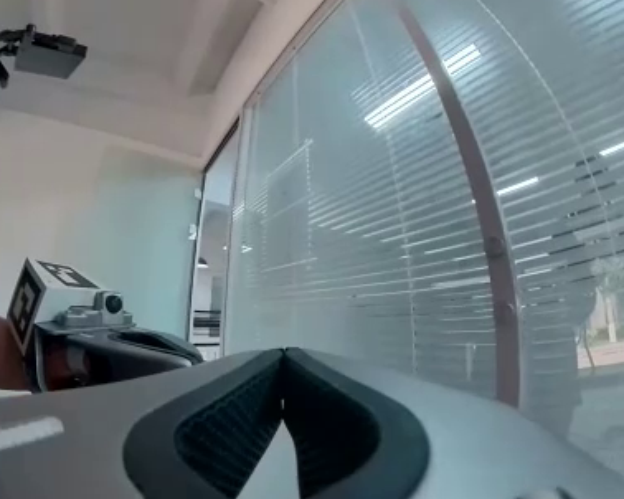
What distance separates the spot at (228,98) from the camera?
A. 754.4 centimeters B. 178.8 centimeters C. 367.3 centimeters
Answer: B
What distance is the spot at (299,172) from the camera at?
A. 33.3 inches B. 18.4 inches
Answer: A
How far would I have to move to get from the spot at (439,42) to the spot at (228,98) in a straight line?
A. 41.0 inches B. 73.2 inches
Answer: B
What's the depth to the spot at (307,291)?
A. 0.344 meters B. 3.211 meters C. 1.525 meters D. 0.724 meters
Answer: D
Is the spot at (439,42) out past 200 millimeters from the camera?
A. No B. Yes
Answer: B
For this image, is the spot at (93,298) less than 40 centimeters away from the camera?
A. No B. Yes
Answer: B
